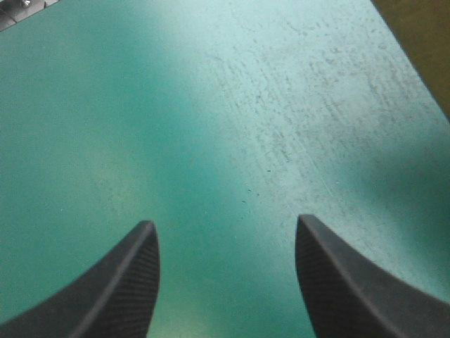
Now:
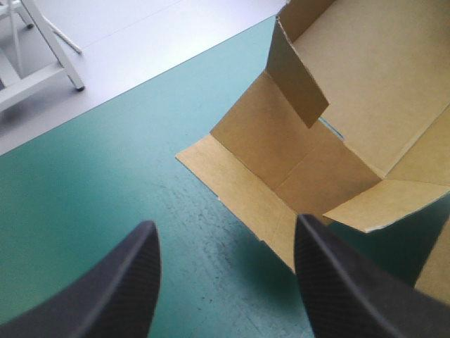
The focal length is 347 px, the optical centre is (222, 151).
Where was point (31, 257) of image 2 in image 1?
[73, 120]
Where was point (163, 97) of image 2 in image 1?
out of view
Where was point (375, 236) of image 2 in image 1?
out of view
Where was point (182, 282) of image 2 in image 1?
[227, 170]
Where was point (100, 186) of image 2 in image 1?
[147, 51]
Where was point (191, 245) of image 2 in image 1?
[243, 130]
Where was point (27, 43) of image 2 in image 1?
out of view
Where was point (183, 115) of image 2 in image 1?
out of view
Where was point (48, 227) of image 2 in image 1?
[90, 90]
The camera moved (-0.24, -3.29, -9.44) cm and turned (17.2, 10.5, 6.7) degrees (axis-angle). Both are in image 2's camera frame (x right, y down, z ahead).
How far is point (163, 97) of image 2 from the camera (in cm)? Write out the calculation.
Same point in image 1: out of view, so can't triangulate
Estimated depth ≈ 68.6 cm
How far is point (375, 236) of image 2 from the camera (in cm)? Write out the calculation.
Same point in image 1: out of view, so can't triangulate
Estimated depth ≈ 45.3 cm
